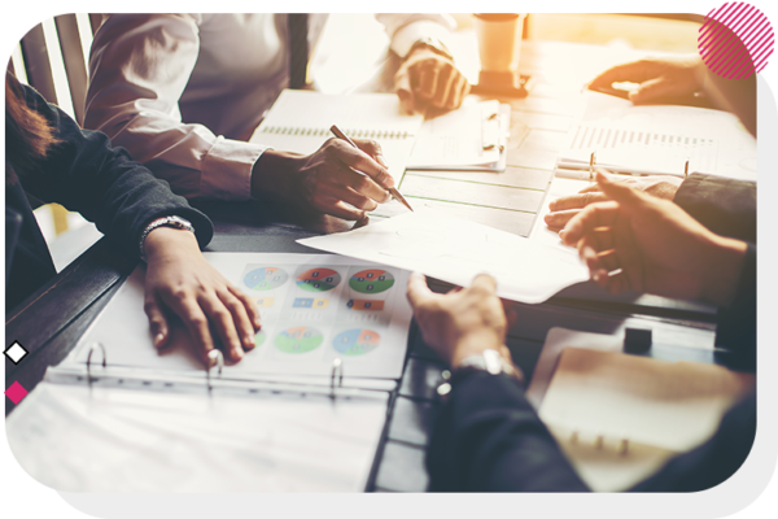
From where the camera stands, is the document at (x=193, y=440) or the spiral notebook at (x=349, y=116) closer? the document
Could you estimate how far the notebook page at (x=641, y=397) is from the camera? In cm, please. 60.6 centimeters
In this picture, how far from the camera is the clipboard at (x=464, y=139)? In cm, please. 96.3 centimeters
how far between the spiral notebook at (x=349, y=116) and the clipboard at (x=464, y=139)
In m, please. 0.167 meters
